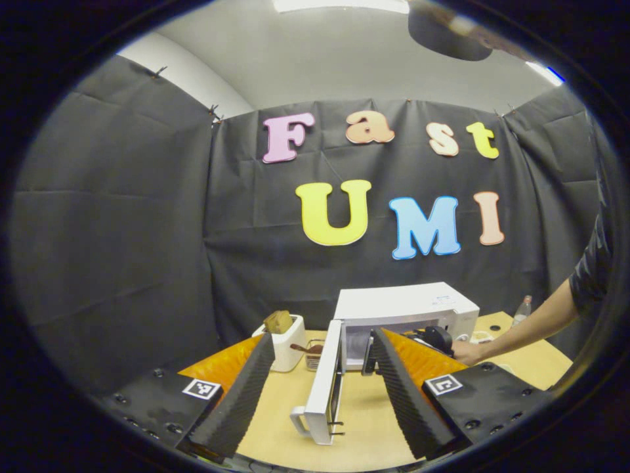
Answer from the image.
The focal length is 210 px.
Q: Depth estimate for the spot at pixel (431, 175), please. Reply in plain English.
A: The spot at pixel (431, 175) appears at a camera distance of 880 millimetres.
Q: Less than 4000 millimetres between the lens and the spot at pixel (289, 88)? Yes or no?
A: yes
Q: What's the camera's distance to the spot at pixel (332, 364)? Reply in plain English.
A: Measured from the camera, the spot at pixel (332, 364) is 336 millimetres away.
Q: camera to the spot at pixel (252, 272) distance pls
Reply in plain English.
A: From the viewpoint of this photo, the spot at pixel (252, 272) is 974 millimetres away.
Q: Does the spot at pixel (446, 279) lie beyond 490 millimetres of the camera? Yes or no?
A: yes
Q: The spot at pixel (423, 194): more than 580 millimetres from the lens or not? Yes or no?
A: yes
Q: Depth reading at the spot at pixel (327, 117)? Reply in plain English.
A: The spot at pixel (327, 117) appears at a camera distance of 965 millimetres.
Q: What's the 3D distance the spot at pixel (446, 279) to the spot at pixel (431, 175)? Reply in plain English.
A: Between the spot at pixel (446, 279) and the spot at pixel (431, 175), the distance is 592 millimetres.
